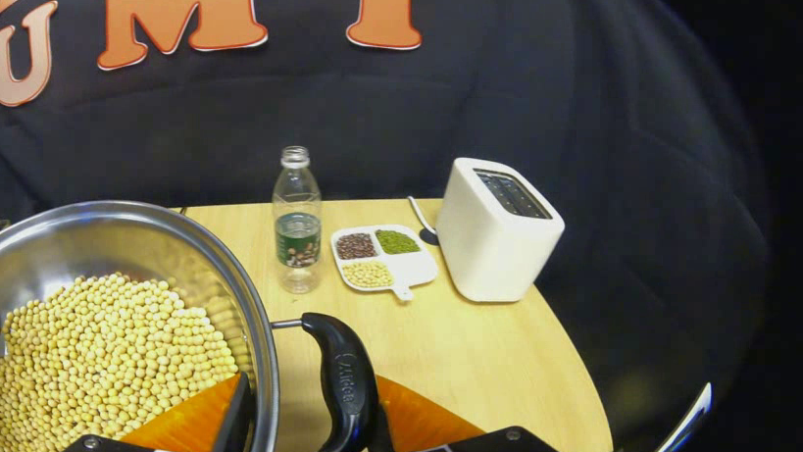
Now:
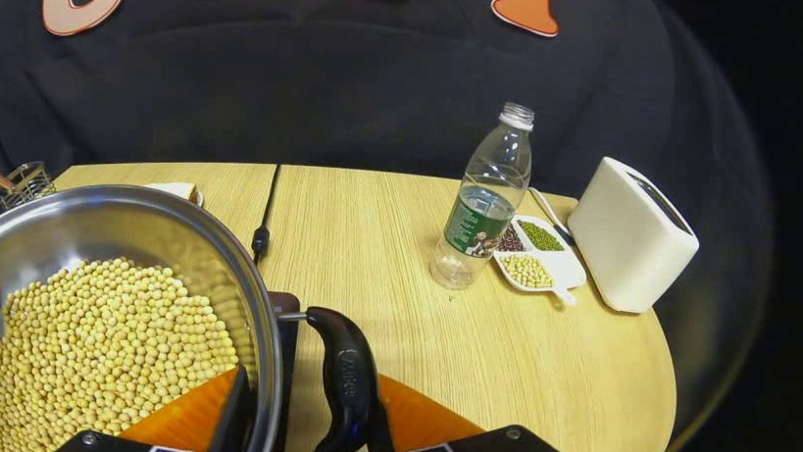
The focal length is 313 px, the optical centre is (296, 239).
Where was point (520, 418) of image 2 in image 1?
hidden
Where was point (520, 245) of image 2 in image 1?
[371, 252]
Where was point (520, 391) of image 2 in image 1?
hidden
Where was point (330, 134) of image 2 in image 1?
[222, 175]
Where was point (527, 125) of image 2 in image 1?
[299, 164]
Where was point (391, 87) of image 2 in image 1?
[265, 129]
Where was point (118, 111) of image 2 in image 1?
[61, 169]
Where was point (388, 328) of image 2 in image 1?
hidden
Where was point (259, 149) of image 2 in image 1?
[169, 192]
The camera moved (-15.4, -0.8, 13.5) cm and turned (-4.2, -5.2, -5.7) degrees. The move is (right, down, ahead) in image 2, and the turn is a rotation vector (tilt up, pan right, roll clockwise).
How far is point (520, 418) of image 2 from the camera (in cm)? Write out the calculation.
Same point in image 1: hidden, so can't triangulate
Depth by eye ≈ 19.8 cm
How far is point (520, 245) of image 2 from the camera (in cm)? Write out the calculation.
Same point in image 1: (371, 252)
Lens distortion: too large to triangulate
Depth by eye ≈ 37.1 cm
